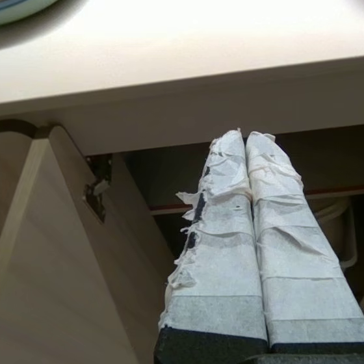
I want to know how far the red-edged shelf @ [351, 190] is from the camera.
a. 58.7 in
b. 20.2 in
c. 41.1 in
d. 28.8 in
d.
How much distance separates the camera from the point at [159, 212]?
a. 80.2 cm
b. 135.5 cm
a.
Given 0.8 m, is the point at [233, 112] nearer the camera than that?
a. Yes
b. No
a.
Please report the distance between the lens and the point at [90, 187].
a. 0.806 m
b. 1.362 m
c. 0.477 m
c.
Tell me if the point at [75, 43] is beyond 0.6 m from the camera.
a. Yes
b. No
b.
